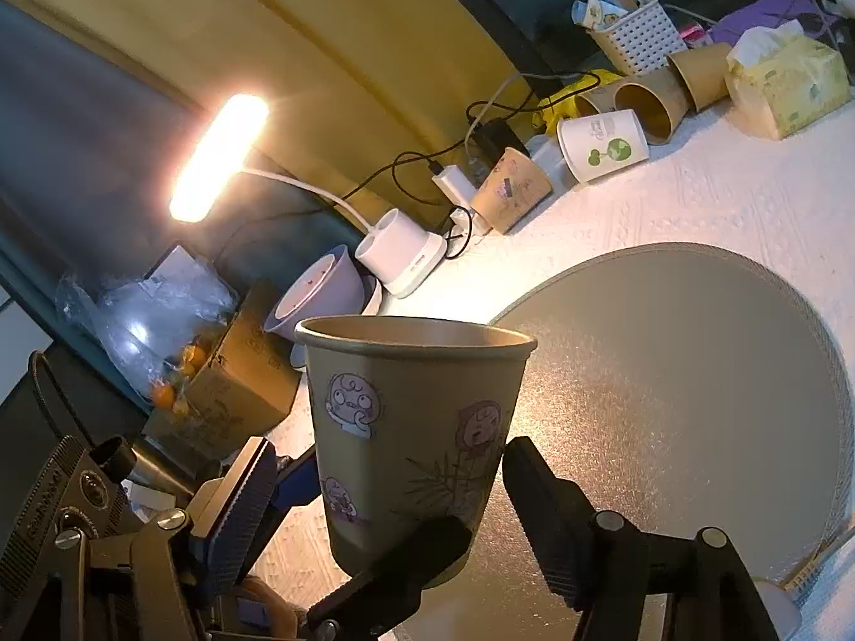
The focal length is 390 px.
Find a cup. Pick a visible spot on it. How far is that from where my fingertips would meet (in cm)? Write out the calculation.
Where the fingertips would meet: at (390, 445), depth ≈ 12.9 cm
Cup: at (412, 398), depth ≈ 8.7 cm
Ahead = object depth − fingertip depth = 8.7 − 12.9 = -4.2 cm
Right of the fingertips ≈ 0.5 cm
Down from the fingertips ≈ -2.3 cm
Distance = √(ahead² + right² + down²) = √((-4.2)² + 0.5² + (-2.3)²) = 4.8 cm
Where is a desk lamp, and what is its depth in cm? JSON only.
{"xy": [398, 249], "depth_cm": 52.8}
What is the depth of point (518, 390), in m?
0.102
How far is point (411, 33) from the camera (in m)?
0.377
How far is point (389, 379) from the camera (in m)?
0.087
